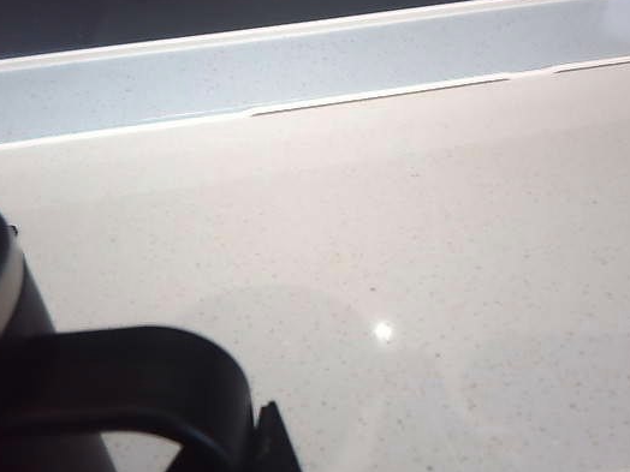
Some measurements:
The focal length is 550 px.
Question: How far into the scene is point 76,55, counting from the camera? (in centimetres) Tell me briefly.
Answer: Approximately 34.9 cm.

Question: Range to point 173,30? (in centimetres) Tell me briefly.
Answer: Roughly 36.2 cm.

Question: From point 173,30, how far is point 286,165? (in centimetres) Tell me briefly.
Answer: I'd say 12.7 cm.

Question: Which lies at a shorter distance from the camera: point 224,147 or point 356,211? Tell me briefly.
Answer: Looks like point 356,211.

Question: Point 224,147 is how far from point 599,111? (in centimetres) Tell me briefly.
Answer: It's about 25.2 cm.

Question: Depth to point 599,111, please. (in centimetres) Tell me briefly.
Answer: The camera is 37.1 cm from point 599,111.

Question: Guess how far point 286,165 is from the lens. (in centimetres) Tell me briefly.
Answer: About 33.2 cm from the camera.

